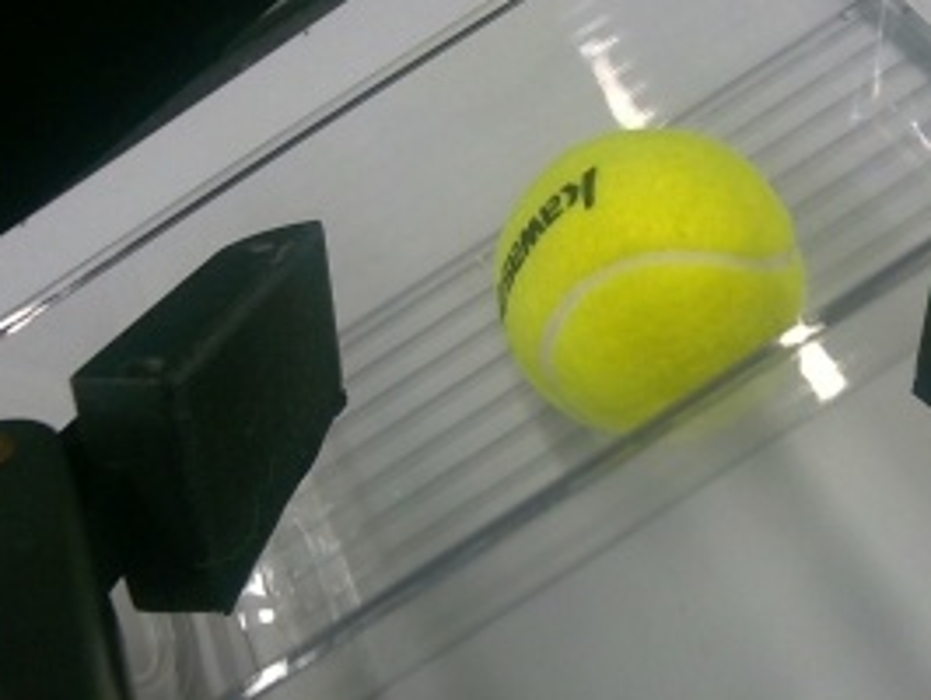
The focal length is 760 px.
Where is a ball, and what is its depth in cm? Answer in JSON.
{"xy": [649, 281], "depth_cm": 14.1}
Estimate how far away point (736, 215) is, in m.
0.146
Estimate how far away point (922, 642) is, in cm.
16.5
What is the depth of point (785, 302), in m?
0.153
